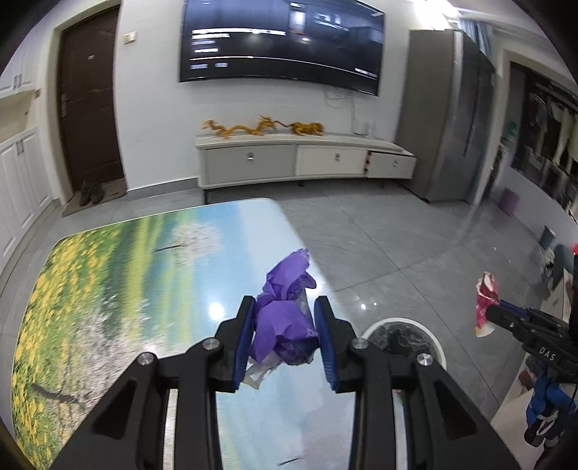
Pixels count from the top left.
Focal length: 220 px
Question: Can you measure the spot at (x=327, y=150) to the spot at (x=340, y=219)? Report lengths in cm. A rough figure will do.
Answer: That's roughly 51 cm.

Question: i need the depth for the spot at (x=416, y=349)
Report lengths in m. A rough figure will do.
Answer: It's roughly 0.44 m from the lens.

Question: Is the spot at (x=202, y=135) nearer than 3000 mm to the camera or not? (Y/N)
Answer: Y

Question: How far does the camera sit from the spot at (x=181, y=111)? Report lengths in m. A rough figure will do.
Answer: Roughly 1.18 m from the viewpoint.

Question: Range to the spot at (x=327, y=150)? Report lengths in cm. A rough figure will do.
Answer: Roughly 145 cm from the viewpoint.

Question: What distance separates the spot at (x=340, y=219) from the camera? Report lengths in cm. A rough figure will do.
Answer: That's 136 cm.

